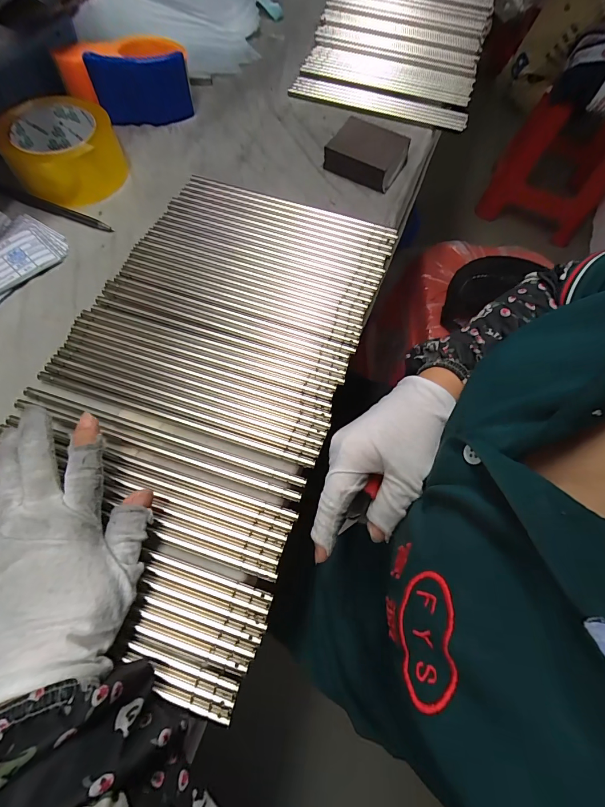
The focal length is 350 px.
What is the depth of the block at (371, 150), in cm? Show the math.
Edges: (330, 140), (402, 169)
Physical size ≈ 8.9 cm
Apparent size = √((402 - 330)² + (169 - 140)²) = 78 px
Distance = focal length · physical size / apparent size = 350 · 8.9 / 78 = 39.9 cm
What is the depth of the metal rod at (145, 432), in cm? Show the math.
Edges: (26, 398), (302, 487)
Physical size ≈ 22.1 cm
Apparent size = √((302 - 26)² + (487 - 398)²) = 290 px
Distance = focal length · physical size / apparent size = 350 · 22.1 / 290 = 26.7 cm
